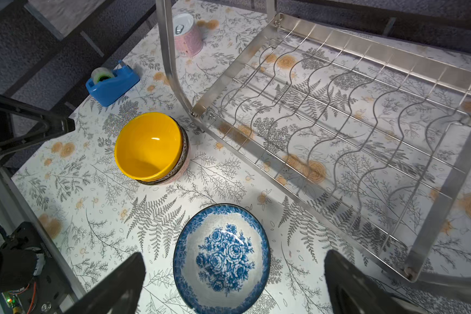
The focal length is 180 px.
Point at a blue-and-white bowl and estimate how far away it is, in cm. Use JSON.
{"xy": [222, 251], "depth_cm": 26.7}
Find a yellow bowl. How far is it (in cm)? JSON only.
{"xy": [148, 146], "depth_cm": 34.4}
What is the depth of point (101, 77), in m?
0.453
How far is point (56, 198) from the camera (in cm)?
40.7
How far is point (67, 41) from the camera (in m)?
0.483
